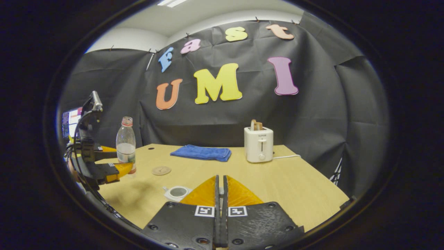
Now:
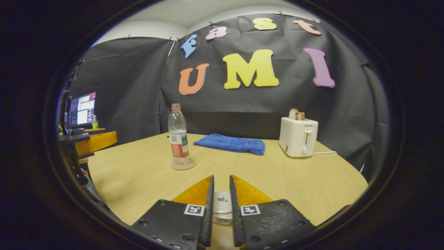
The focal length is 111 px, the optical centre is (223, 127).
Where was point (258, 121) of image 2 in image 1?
[225, 132]
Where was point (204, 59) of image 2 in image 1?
[178, 74]
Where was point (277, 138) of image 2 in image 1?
[243, 145]
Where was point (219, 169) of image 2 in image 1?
[188, 176]
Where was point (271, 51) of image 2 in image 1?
[237, 65]
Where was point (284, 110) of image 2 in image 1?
[247, 121]
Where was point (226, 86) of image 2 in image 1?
[196, 101]
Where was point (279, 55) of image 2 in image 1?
[244, 68]
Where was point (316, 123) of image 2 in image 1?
[271, 132]
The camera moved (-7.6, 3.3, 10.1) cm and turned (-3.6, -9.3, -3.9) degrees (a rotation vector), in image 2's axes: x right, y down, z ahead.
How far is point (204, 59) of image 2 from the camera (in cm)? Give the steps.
In image 1: (178, 74)
Lens distortion: too large to triangulate
Depth ≈ 78.2 cm
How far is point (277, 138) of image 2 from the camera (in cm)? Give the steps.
In image 1: (243, 145)
Lens distortion: too large to triangulate
Depth ≈ 61.3 cm
